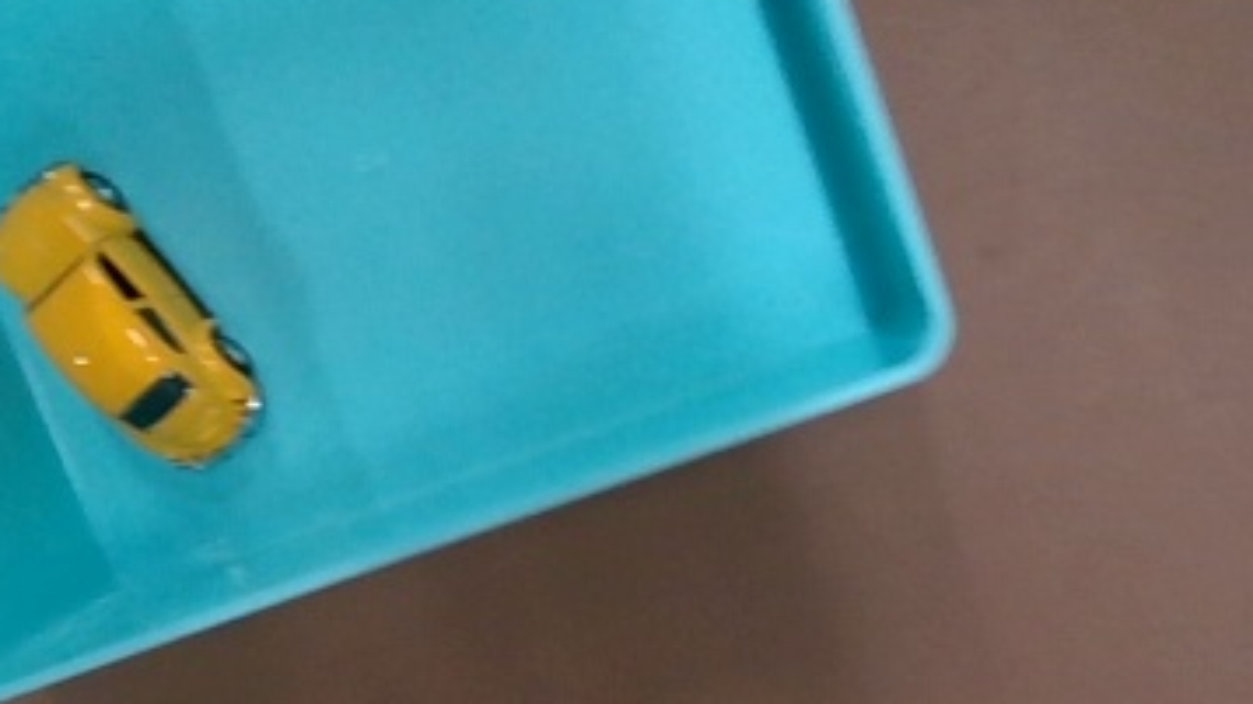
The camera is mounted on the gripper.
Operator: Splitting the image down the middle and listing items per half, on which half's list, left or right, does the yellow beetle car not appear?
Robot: right
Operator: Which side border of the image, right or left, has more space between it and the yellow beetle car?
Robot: right
